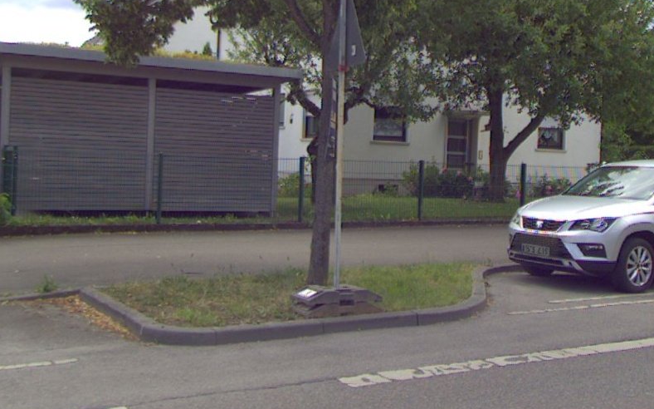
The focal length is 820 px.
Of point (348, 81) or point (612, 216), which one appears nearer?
point (612, 216)

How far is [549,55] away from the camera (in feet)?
56.4

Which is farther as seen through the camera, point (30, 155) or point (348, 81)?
point (348, 81)

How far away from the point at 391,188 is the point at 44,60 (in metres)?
10.6

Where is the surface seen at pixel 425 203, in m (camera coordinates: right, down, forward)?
(2.01, -0.03, 16.82)

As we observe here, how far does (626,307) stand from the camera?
850 cm

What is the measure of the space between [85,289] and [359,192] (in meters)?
12.6

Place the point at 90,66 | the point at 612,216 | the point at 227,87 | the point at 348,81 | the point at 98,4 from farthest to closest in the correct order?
the point at 348,81
the point at 227,87
the point at 90,66
the point at 612,216
the point at 98,4

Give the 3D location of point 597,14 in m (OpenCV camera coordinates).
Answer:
(6.03, -4.09, 18.12)

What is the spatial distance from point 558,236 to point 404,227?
14.3 feet

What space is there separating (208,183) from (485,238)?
503 centimetres

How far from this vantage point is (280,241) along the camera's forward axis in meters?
11.9

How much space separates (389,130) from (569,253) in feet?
45.5

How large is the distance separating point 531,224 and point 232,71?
22.2 feet

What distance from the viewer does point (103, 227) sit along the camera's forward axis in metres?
12.2

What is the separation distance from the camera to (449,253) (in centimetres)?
1149

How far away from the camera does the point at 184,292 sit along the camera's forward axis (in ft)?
26.2

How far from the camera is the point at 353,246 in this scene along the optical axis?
38.7 ft

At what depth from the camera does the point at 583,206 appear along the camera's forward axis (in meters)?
10.1

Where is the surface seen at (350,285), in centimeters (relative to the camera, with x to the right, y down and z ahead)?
(22, 71, 758)

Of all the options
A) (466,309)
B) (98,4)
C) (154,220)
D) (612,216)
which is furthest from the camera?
(154,220)

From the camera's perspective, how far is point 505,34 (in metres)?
16.1

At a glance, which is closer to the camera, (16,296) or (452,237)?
(16,296)
